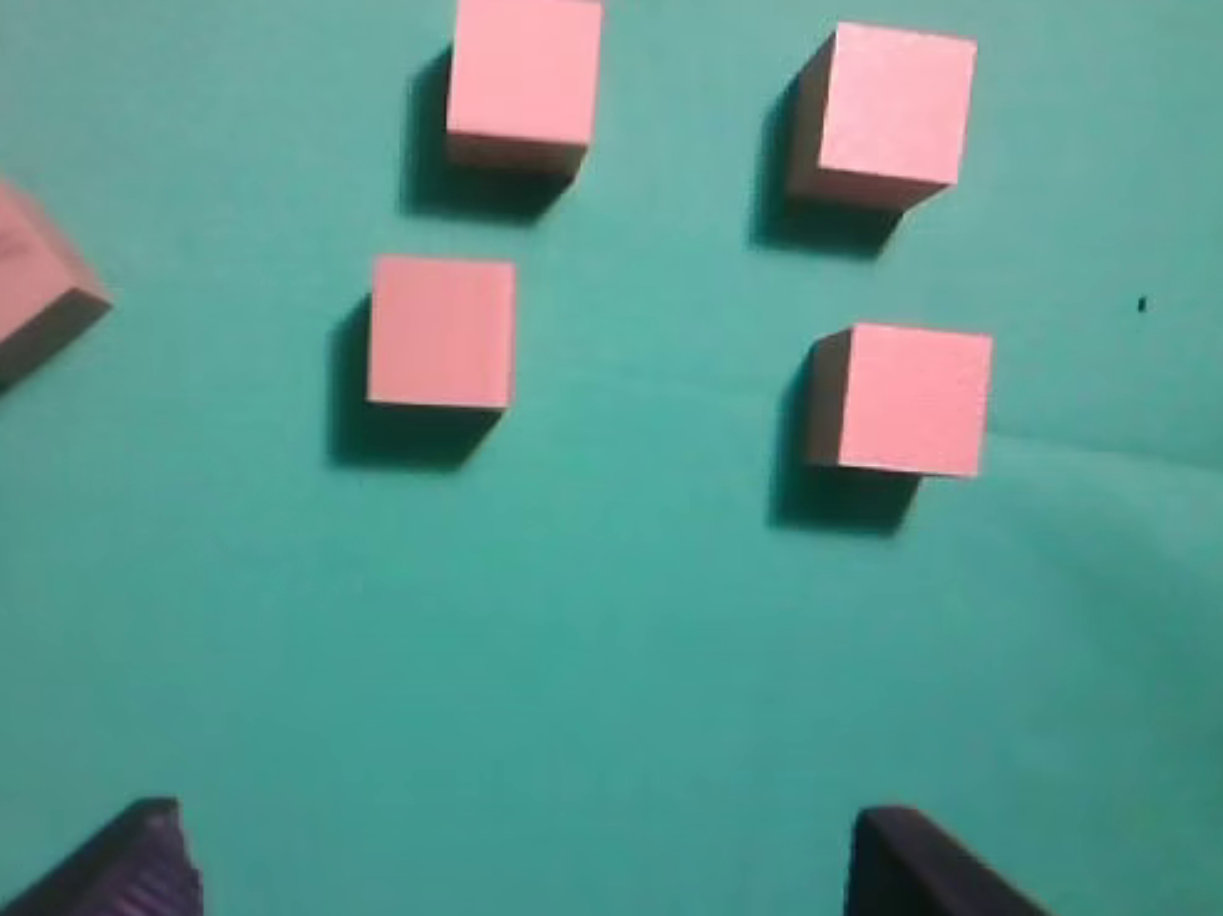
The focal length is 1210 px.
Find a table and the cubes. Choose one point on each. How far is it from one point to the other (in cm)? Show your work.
Table: at (547, 649), depth ≈ 28.4 cm
Cubes: at (440, 331), depth ≈ 25.2 cm
Difference across the image ≈ 7.3 cm
Depth difference = 28.4 - 25.2 = 3.2 cm
Total distance = √(difference across the image² + depth difference²) = √(7.3² + 3.2²) = 8.0 cm
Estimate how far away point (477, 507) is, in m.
0.282
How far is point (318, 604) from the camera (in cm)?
28.1
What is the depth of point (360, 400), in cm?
28.0
